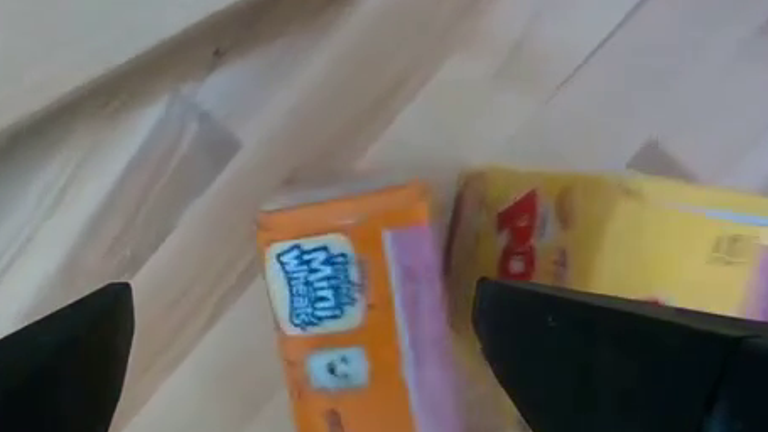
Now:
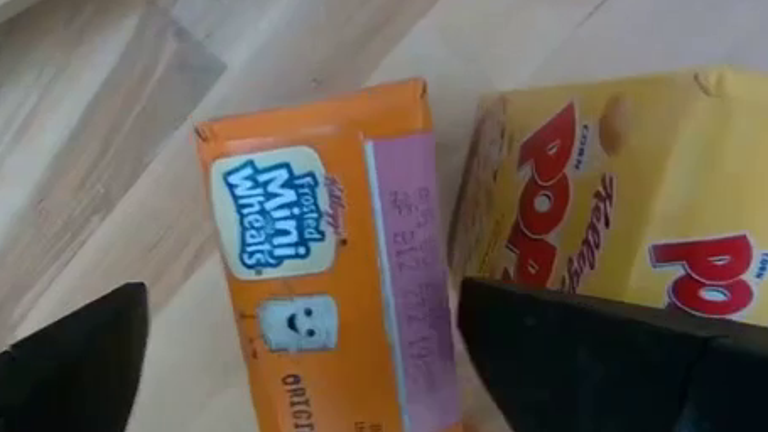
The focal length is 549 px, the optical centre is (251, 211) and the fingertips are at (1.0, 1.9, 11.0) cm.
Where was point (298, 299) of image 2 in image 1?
[335, 350]
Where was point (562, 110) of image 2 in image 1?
[528, 193]
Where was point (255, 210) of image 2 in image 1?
[301, 282]
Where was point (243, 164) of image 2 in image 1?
[292, 247]
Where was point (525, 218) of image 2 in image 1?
[504, 276]
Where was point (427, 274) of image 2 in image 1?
[433, 329]
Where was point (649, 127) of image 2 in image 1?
[590, 215]
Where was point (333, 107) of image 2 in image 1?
[358, 204]
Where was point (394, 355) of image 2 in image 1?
[410, 393]
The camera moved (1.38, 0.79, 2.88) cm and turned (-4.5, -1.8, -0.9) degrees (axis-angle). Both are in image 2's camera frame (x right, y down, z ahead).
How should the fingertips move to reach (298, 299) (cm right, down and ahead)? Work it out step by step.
In image 1: (335, 350)
Lens distortion: small
Corrected for the turn = (335, 350) rotated by (4.5, 1.8, 0.9) degrees = (349, 307)
Parallax in x = 349 - 298 = 51 px
Pixels from centre = 349 - 251 = 98 px
Depth = (focal length * move right - pixels from centre * move ahead) / parallax = (549 * 1.38 - 98 * 2.88) / 51 = (757.62 - 282.24) / 51 = 475.38 / 51 = 9.3 cm
Right of the camera = (x - centre x) * depth / focal length = (298 - 251) * 9.3 / 549 = 0.8 cm
Down from the camera = (y - centre y) * depth / focal length = (299 - 211) * 9.3 / 549 = 1.5 cm
Offset = (right, down, depth) - fingertips = (0.8, 1.5, 9.3) - (1.0, 1.9, 11.0) = (-0.2, -0.4, -1.7) cm
If I closed now, would that point be between the fingertips? yes
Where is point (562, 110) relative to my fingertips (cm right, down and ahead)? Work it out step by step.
In image 1: (528, 193)
Lens distortion: small
Corrected for the turn = (528, 193) rotated by (4.5, 1.8, 0.9) degrees = (552, 154)
Parallax in y = 154 - 110 = 44 px
Pixels from centre = 154 - 211 = -57 px
Depth = (focal length * move down - pixels from centre * move ahead) / parallax = (549 * 0.79 - (-57) * 2.88) / 44 = (433.71 - (-164.16)) / 44 = 597.87 / 44 = 13.6 cm
Right of the camera = (x - centre x) * depth / focal length = (562 - 251) * 13.6 / 549 = 7.7 cm
Down from the camera = (y - centre y) * depth / focal length = (110 - 211) * 13.6 / 549 = -2.5 cm
Offset = (right, down, depth) - fingertips = (7.7, -2.5, 13.6) - (1.0, 1.9, 11.0) = (6.7, -4.4, 2.6) cm
If I closed now, would that point be between the fingertips? no
